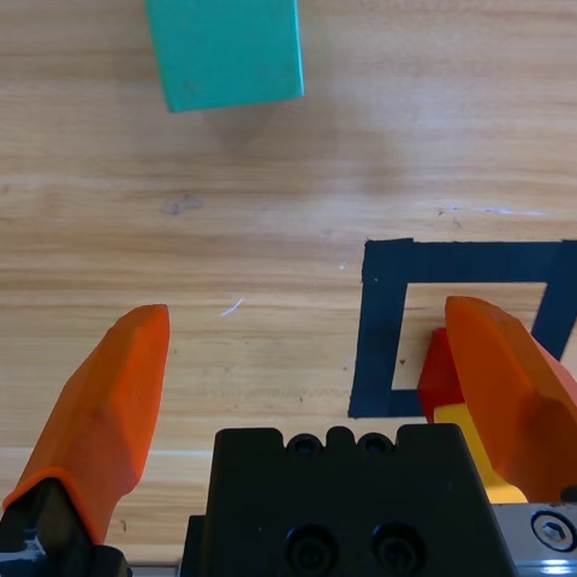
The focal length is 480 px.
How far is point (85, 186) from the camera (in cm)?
19.0
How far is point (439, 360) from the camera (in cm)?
21.7
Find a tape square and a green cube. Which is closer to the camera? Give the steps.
Tape square: at (382, 326), depth ≈ 22.3 cm
Green cube: at (222, 51), depth ≈ 12.9 cm
Depths: 12.9 < 22.3
Closer to the camera: green cube
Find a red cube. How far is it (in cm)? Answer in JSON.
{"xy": [439, 376], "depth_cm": 21.6}
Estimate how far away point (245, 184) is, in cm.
18.9
